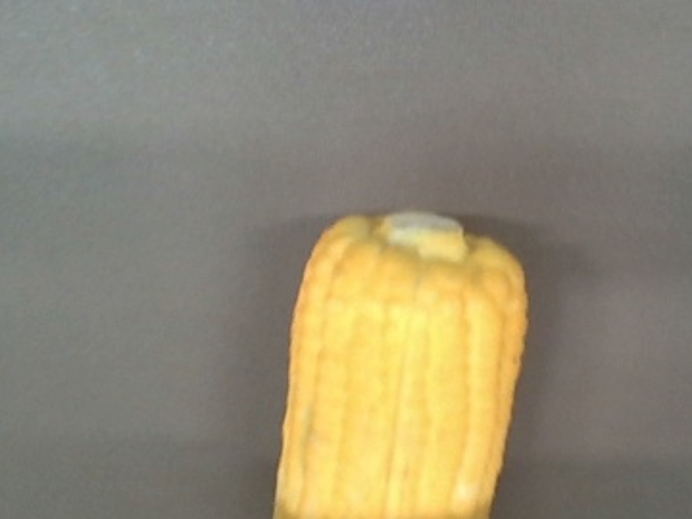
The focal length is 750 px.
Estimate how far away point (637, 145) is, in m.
0.17
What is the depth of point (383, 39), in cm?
17.2
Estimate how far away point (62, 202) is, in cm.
18.7
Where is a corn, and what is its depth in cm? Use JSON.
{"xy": [410, 316], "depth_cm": 14.3}
